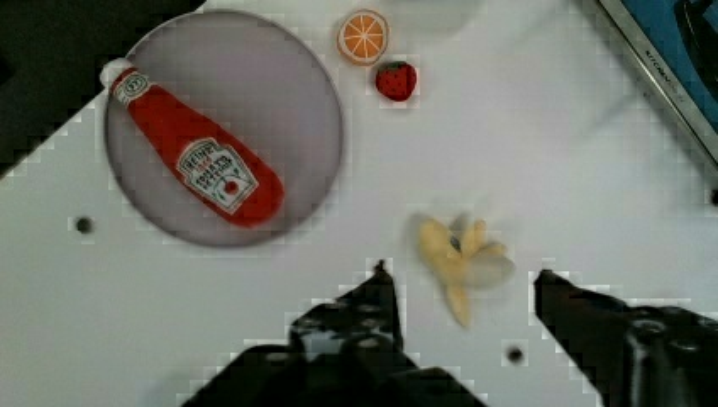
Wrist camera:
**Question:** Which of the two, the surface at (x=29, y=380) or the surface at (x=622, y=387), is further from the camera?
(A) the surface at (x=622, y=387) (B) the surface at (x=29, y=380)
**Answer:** B

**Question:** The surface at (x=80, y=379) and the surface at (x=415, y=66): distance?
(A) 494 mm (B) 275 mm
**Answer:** A

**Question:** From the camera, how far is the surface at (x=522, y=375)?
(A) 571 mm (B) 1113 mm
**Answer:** A

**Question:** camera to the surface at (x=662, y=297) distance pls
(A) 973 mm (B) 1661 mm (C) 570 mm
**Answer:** C

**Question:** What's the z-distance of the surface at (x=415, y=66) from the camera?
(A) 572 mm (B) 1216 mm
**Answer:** A

